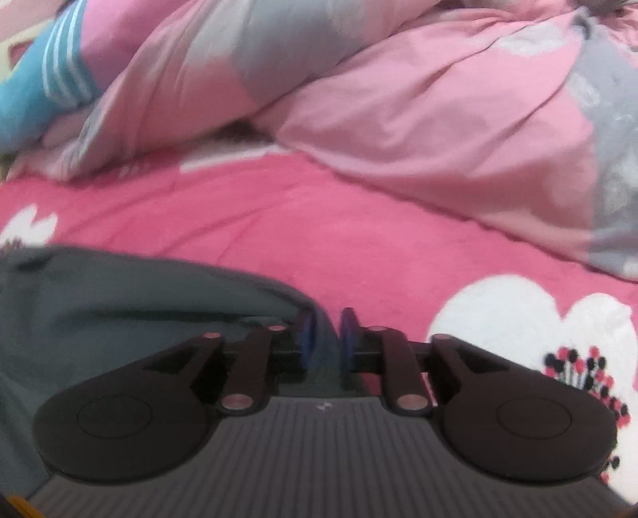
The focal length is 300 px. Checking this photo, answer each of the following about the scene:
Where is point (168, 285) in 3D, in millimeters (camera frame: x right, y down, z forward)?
(-91, 22, 156)

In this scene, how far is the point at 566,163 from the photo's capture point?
6.21 inches

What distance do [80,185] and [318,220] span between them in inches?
13.41

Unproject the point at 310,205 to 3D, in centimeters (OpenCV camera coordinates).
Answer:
(-1.2, -3.5, 24.6)

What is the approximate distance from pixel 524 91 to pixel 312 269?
229 millimetres

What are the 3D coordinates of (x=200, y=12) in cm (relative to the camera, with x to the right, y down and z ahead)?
(-12.1, -22.8, 20.2)

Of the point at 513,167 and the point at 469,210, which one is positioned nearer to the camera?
the point at 513,167

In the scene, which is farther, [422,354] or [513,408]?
[422,354]

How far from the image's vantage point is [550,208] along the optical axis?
17.5cm

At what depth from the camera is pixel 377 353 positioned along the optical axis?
8.6 centimetres

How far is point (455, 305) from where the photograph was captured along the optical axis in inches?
7.01

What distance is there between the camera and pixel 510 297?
0.177 metres

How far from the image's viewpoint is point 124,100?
22.2 cm

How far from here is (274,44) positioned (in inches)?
8.81

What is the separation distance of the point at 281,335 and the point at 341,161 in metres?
0.206

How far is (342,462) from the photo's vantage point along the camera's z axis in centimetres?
4.3

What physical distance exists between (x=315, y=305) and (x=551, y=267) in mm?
190

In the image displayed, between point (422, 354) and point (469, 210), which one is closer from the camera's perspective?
point (422, 354)

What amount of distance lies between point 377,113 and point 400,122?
2.3cm

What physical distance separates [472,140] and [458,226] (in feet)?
0.227

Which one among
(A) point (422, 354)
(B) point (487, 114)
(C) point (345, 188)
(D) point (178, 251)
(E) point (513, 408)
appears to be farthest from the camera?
(C) point (345, 188)

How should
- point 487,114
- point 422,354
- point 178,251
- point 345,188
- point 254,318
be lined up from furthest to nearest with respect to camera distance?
point 345,188
point 178,251
point 487,114
point 254,318
point 422,354

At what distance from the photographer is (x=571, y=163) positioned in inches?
6.15
